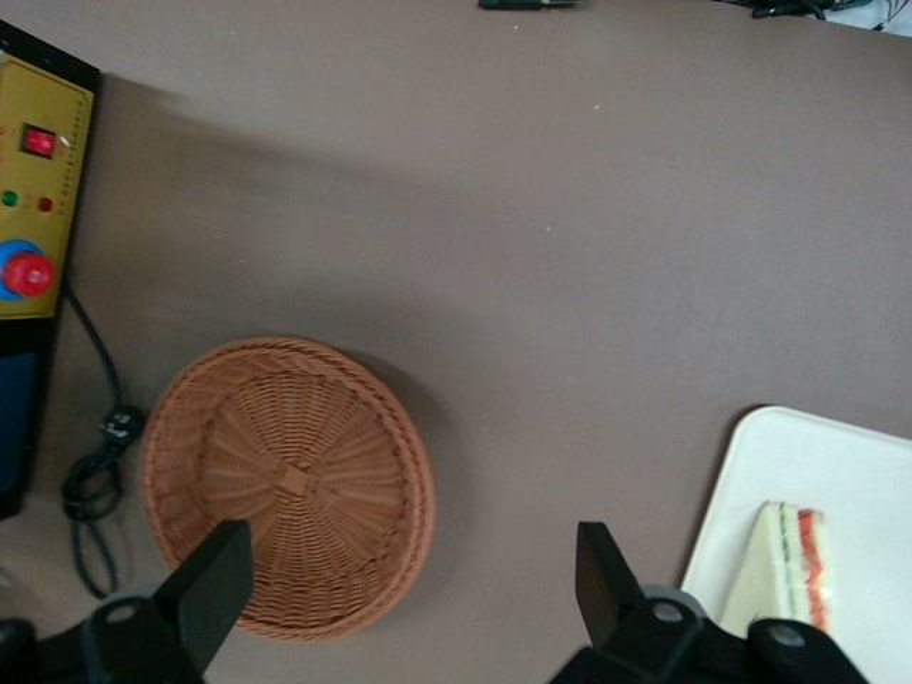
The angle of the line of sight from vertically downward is 10 degrees.
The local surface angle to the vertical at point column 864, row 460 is 89 degrees.
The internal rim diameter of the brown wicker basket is 11 in.
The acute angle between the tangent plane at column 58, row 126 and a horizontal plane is 87 degrees.
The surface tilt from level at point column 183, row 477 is 58 degrees.
